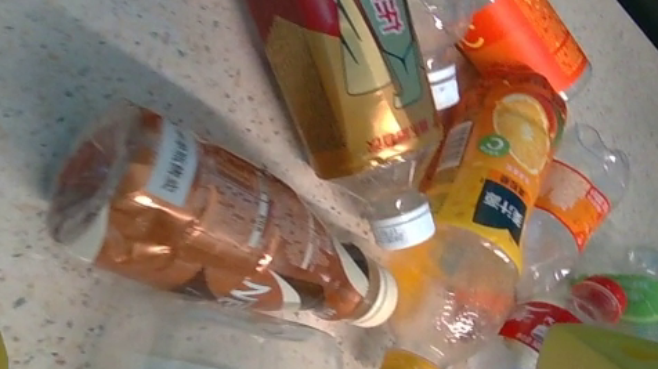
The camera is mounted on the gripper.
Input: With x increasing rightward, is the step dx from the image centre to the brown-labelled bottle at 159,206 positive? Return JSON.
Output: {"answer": "no"}
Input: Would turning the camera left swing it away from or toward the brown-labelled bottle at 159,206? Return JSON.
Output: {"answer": "toward"}
